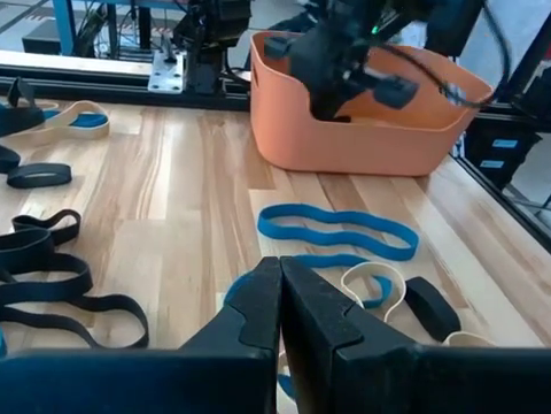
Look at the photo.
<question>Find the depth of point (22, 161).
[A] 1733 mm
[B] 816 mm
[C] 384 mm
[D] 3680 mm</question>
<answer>C</answer>
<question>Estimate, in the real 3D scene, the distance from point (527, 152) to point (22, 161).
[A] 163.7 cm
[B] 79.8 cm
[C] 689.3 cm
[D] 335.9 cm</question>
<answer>B</answer>
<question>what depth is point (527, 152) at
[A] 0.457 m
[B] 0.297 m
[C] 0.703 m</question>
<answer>C</answer>
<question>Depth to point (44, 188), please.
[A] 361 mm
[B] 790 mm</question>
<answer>A</answer>
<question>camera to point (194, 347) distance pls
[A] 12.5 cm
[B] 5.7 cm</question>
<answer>B</answer>
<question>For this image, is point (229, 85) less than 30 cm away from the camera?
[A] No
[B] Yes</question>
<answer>A</answer>
